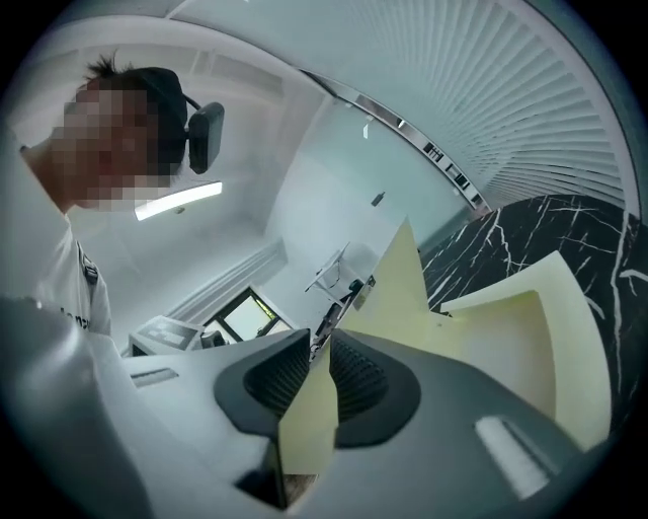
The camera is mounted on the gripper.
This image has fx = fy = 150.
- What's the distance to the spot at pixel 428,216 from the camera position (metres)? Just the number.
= 1.698
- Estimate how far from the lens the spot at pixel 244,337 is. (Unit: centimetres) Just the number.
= 259.6
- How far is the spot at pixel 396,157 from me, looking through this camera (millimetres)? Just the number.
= 1577
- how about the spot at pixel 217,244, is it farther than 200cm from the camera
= Yes.
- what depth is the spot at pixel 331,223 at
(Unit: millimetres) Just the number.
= 2509
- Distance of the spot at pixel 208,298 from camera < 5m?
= Yes.
